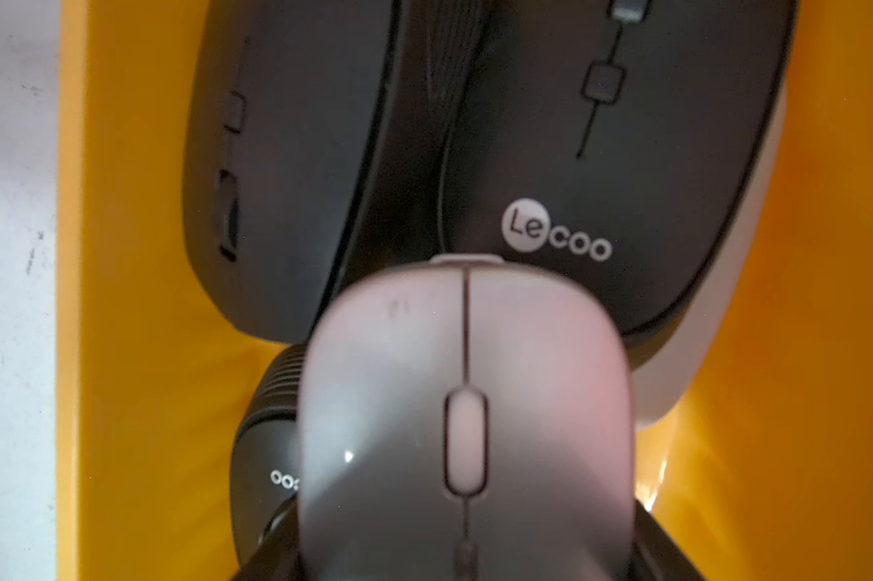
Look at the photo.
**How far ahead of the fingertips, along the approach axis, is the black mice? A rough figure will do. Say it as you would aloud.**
Twenty-three millimetres.

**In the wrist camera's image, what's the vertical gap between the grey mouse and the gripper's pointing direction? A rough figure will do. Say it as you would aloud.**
Up twenty-eight millimetres.

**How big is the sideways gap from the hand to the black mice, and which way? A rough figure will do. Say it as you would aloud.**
Left thirty-three millimetres.

